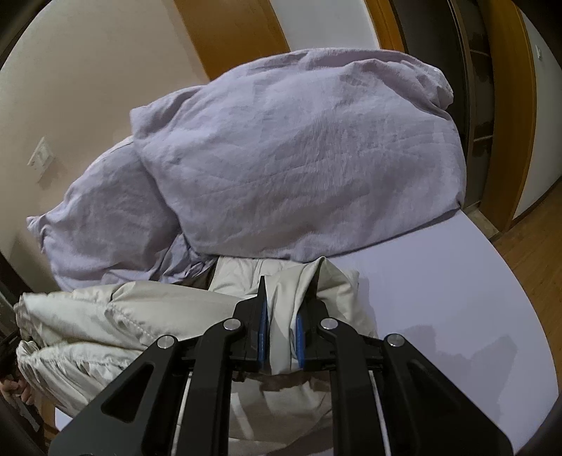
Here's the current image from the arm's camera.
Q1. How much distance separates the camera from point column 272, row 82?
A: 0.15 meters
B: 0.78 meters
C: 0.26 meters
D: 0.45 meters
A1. C: 0.26 meters

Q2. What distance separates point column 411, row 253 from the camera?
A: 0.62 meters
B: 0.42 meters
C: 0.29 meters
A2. C: 0.29 meters

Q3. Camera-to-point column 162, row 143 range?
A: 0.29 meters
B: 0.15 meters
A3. A: 0.29 meters

